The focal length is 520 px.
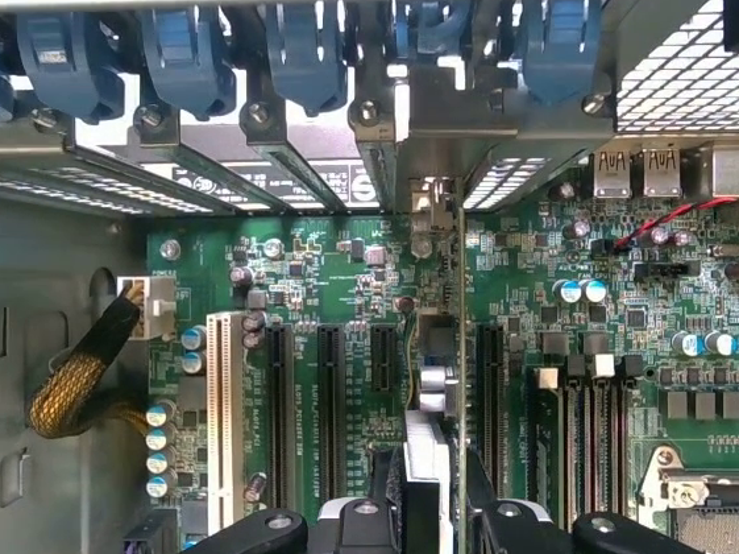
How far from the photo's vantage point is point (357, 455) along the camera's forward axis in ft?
0.68

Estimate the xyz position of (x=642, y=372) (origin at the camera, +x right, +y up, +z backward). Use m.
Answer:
(0.097, -0.034, -0.180)

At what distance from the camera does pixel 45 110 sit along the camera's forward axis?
98 millimetres

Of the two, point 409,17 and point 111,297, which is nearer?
point 409,17

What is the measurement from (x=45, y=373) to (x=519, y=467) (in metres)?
0.17

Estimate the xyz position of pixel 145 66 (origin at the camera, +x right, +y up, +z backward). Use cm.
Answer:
(-4.1, 3.9, -9.5)

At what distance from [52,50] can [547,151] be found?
0.295 ft

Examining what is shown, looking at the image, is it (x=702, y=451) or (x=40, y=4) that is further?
(x=702, y=451)

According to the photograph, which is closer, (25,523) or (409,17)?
(409,17)

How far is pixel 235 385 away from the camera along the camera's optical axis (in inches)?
7.91

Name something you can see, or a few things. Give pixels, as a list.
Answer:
- gpu (430, 457)

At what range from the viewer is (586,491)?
197 millimetres

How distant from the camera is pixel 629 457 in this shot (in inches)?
7.80

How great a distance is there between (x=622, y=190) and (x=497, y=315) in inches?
2.55

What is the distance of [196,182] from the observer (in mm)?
145

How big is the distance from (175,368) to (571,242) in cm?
16.5

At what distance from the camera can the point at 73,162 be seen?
109mm

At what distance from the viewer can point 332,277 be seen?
0.679 ft
